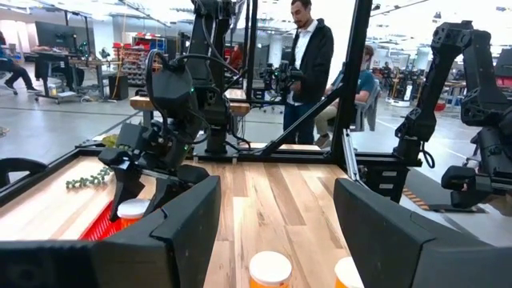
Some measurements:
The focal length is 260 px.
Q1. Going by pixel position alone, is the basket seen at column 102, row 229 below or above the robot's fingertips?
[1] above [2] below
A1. 2

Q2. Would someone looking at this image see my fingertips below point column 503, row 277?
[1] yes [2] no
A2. 2

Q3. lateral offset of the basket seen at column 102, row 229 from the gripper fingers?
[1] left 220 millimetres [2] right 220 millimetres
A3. 1

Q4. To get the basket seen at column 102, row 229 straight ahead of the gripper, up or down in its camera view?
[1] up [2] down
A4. 2

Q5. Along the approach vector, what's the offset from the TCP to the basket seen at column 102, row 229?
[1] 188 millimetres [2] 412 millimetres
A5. 1

